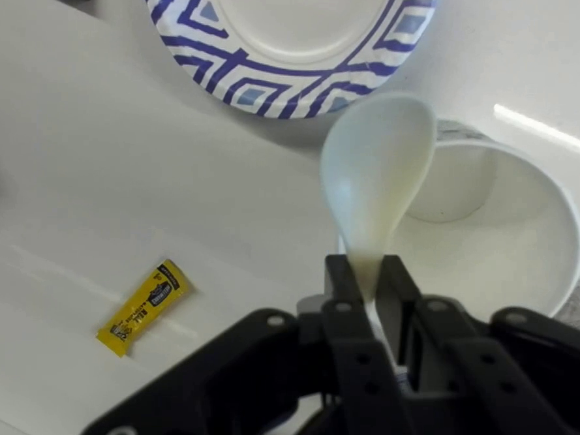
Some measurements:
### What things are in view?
A spoon, patterned plate, white container, yellow packet and black gripper

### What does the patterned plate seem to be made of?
Paper

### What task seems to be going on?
Moving a spoon near a white container

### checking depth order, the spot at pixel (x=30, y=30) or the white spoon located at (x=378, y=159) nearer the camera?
white spoon located at (x=378, y=159)

